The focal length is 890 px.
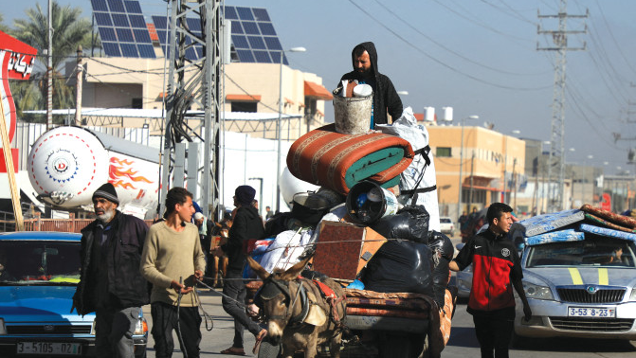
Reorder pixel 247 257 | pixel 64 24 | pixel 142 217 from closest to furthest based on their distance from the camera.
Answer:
pixel 247 257 → pixel 142 217 → pixel 64 24

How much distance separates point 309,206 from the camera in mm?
7590

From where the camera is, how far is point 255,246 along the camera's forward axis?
24.7 ft

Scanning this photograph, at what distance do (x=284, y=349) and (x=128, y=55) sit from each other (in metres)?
53.2

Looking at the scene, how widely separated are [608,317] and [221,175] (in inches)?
470

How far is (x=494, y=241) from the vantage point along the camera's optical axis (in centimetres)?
853

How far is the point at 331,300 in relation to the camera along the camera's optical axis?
6.07 meters

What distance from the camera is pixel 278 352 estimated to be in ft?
21.3

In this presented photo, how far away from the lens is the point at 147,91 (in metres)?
59.8

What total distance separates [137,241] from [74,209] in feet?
67.6

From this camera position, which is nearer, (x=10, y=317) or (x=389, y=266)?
(x=389, y=266)

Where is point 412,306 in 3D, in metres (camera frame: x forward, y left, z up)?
(6.54, -0.70, -0.94)

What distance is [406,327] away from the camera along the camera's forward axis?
6484mm

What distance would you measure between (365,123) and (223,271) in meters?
12.8

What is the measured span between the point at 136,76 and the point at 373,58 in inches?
2098

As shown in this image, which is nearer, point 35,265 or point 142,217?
point 35,265

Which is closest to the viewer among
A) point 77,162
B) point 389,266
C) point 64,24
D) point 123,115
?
point 389,266

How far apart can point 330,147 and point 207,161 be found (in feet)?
36.3

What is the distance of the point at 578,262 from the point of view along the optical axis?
12567 millimetres

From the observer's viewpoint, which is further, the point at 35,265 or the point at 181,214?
the point at 35,265

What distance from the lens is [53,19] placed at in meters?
58.8

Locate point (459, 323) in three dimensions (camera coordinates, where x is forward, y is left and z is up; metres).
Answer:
(14.97, -2.38, -2.44)

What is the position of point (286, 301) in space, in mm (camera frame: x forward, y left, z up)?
(5503, 194, -763)
